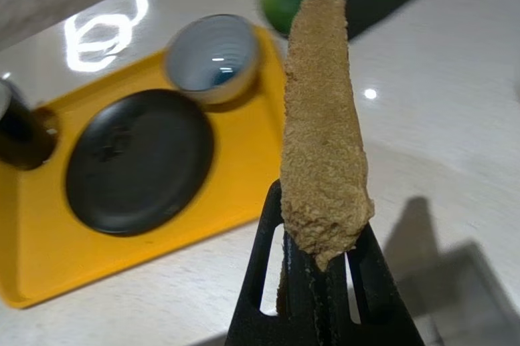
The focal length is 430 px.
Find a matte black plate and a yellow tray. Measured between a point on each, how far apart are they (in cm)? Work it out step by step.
Matte black plate: pixel (142, 154), depth ≈ 53.3 cm
Yellow tray: pixel (43, 256), depth ≈ 52.5 cm
Gap in the image plane ≈ 17.3 cm
Depth gap = 53.3 - 52.5 = 0.8 cm
Straight-line distance = √(gap in the image plane² + depth gap²) = √(17.3² + 0.8²) = 17.3 cm
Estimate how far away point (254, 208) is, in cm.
46.2
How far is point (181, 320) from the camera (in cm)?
44.5
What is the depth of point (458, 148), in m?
0.43
